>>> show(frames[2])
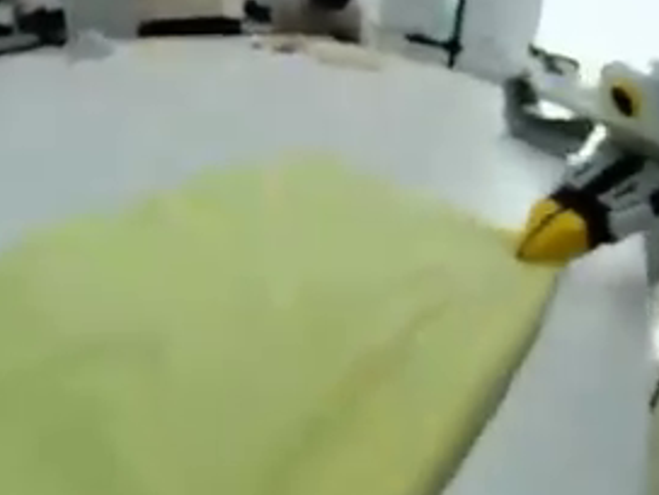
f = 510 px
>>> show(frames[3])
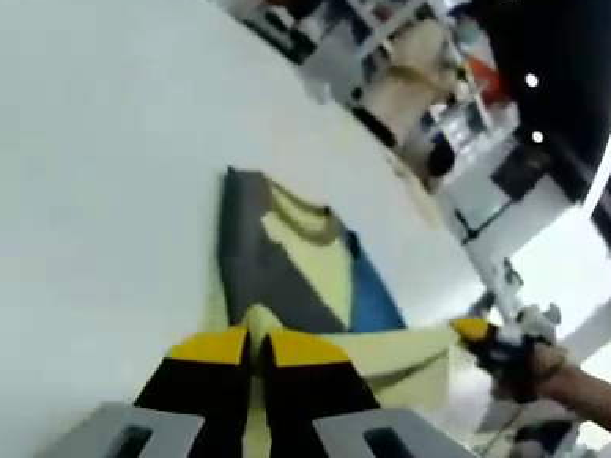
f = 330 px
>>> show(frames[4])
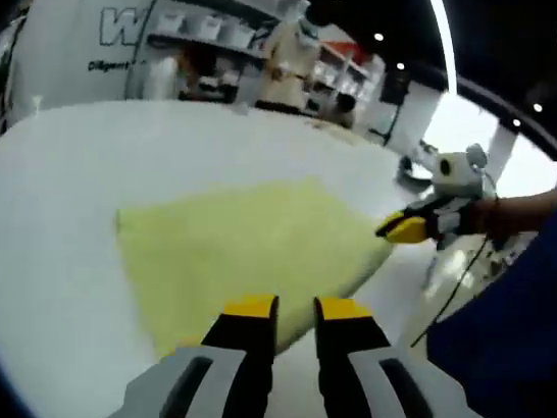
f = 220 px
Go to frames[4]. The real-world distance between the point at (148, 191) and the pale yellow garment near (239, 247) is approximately 16.7cm.
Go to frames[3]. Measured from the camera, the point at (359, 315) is 34.3cm away.
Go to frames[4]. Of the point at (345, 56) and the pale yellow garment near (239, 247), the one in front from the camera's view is the pale yellow garment near (239, 247).
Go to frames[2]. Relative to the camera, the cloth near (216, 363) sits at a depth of 18.7cm.
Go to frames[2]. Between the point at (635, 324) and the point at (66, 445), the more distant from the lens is the point at (635, 324).
